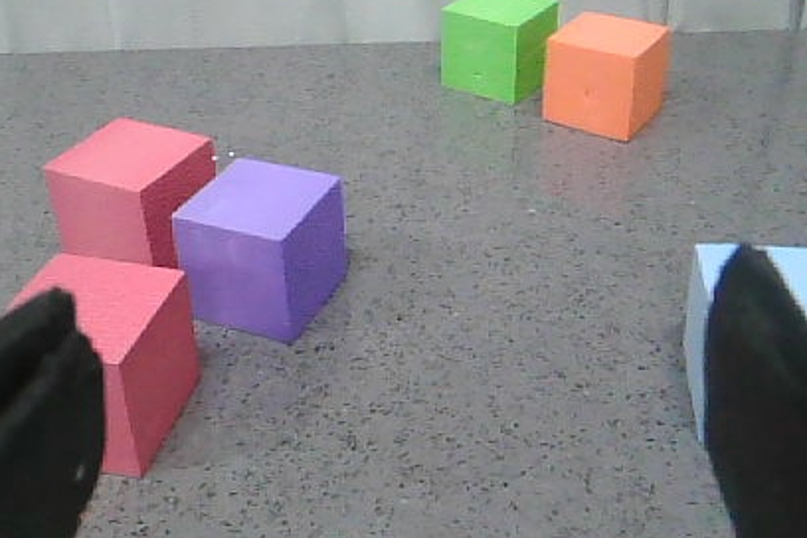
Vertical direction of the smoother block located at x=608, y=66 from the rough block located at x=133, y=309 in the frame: up
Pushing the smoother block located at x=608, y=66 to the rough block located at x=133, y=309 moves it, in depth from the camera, closer
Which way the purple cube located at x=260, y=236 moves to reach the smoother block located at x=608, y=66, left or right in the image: right.
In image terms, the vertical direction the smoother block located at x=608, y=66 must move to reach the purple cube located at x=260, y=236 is down.
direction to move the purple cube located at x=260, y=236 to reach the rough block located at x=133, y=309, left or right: left
